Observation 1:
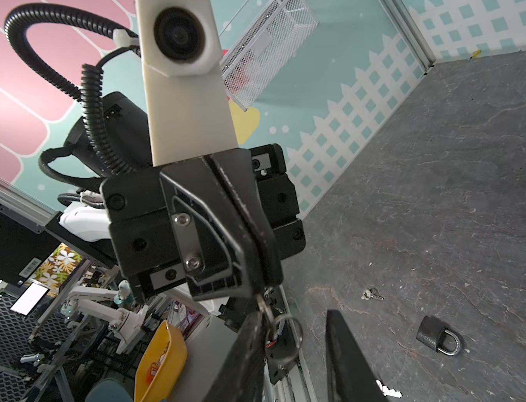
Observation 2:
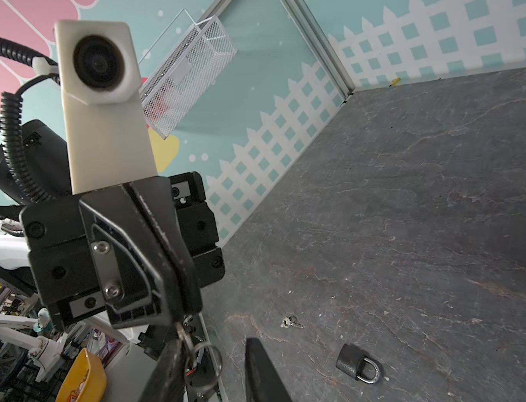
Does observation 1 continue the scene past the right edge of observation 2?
No.
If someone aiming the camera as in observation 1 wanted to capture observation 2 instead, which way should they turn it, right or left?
Right.
